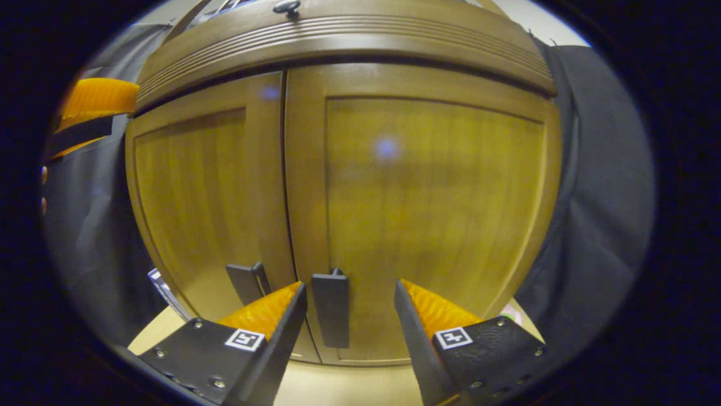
(1) Which is further into the scene, the surface at 252,99 or the surface at 197,243?
1) the surface at 252,99
2) the surface at 197,243
Solution: 2
(2) Which is further into the scene, the surface at 439,170 or the surface at 419,251?
1) the surface at 419,251
2) the surface at 439,170
Solution: 1
(3) Could you estimate how far the surface at 199,113 is from the camera?
1) 58 millimetres
2) 17 millimetres
3) 108 millimetres
4) 31 millimetres
Solution: 3
